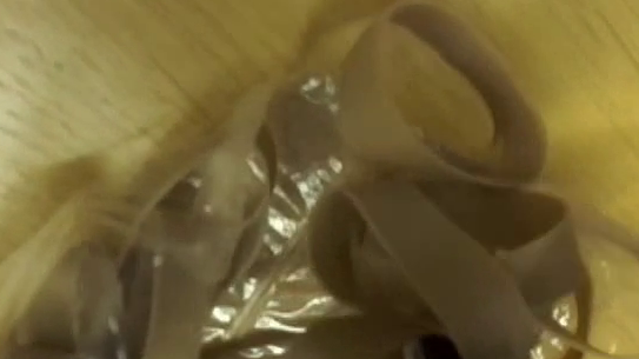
Q1. Is pixel column 619, row 172 at a shallower depth than pixel column 77, row 326?
A1. no

Q2. What's the depth to pixel column 332, row 333 (centimeters)? No need to be exact. Answer in a sentence.
A2. I'd estimate 17 centimetres.

Q3. what is distance of pixel column 105, row 14 to the camera
Give it in centimeters. No need to be exact. Answer in a sentence.
A3. That's 17 centimetres.

Q4. How far from pixel column 319, row 210 is pixel column 619, row 172 (centimeters)? No need to be exact. Answer in a sentence.
A4. I'd say 8 centimetres.

Q5. How far is pixel column 467, row 143 to pixel column 332, row 333 (centimeters)? No need to be exact. Tell me briefly.
A5. Straight line: 5 centimetres.

Q6. Distance between pixel column 77, row 326 and pixel column 553, row 180 please
Give it in centimeters. No need to be exact. Tell me briefly.
A6. roughly 11 centimetres

Q7. How far off is pixel column 319, row 210 from whoever took this picture (centimeters)? No need to be exact. Answer in a sentence.
A7. It's about 17 centimetres away.

Q8. How far does the camera sit from pixel column 467, row 143 (centimeters)? No need to be exact. Answer in a sentence.
A8. It's about 19 centimetres away.

